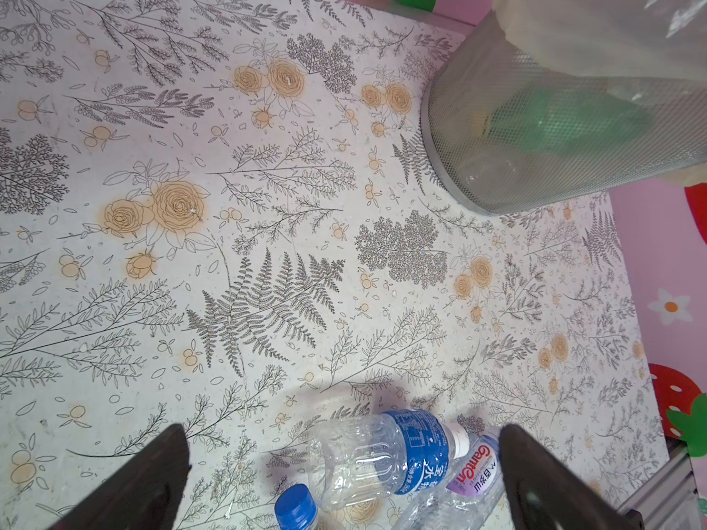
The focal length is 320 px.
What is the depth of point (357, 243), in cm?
34.7
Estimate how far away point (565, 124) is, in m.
0.280
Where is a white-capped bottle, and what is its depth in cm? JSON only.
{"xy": [389, 453], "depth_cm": 26.8}
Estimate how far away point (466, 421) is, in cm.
37.4
